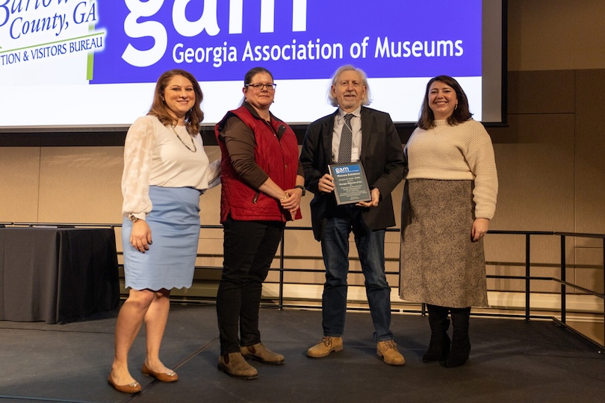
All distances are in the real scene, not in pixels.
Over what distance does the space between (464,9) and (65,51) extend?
337 cm

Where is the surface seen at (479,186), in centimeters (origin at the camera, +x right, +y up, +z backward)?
(80, 7, -253)

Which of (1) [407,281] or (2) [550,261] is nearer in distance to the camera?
(1) [407,281]

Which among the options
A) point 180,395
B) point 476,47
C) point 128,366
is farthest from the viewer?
point 476,47

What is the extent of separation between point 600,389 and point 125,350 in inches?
75.3

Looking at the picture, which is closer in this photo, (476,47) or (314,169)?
(314,169)

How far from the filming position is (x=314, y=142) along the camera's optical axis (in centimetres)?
282

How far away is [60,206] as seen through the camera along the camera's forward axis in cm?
511

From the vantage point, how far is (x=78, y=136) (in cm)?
505

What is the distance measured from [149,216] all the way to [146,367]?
0.67m

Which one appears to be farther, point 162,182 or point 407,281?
point 407,281

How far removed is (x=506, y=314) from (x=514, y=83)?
1851mm

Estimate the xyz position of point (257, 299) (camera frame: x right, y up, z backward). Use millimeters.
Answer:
(-207, -450, -2545)

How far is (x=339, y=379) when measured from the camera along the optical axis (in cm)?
234

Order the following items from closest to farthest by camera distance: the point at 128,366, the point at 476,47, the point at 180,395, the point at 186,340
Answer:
1. the point at 180,395
2. the point at 128,366
3. the point at 186,340
4. the point at 476,47

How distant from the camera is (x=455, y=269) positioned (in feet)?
8.39

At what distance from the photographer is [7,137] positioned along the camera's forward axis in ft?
17.0

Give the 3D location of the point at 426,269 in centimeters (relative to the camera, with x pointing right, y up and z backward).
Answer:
(58, -32, -260)

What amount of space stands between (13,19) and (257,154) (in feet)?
12.5

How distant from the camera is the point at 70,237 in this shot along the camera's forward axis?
3.74 m

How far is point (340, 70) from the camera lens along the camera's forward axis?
107 inches

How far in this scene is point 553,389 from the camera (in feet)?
7.43

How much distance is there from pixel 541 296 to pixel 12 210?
4736 millimetres
